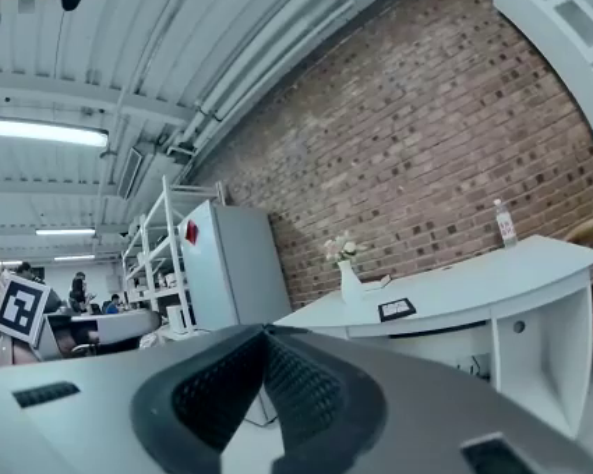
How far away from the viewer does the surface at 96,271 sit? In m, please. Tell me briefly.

3.70 m from the camera.

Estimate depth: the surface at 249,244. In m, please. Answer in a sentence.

I'd say 1.44 m.

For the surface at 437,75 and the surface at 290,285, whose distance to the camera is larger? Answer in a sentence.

It would be the surface at 290,285.

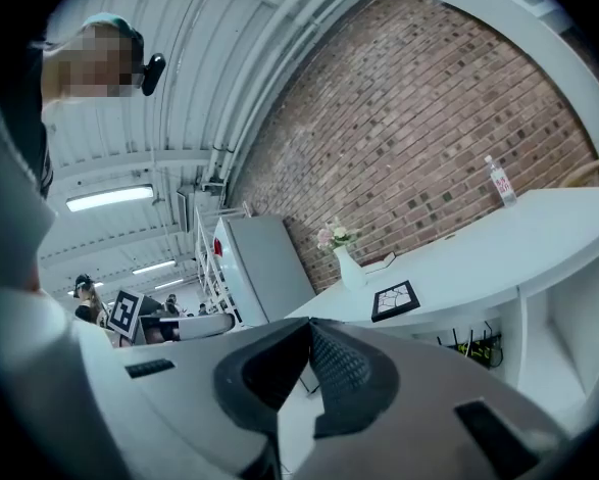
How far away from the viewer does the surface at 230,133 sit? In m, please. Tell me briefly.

1.50 m from the camera.

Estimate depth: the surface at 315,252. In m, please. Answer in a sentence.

I'd say 1.30 m.

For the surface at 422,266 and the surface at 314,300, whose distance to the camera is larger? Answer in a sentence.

It would be the surface at 314,300.

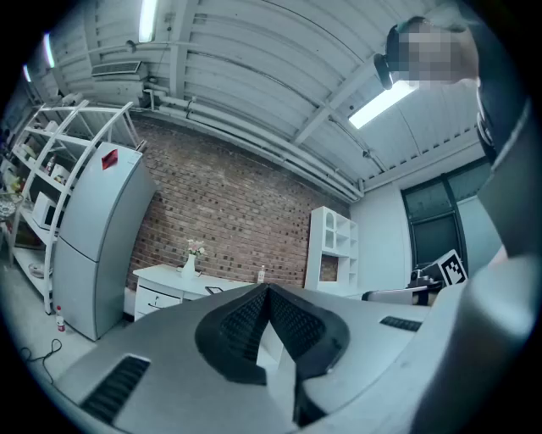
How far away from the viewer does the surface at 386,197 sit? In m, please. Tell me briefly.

1.97 m from the camera.

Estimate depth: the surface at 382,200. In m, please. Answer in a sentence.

I'd say 2.04 m.

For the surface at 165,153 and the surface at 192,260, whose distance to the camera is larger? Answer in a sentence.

It would be the surface at 165,153.

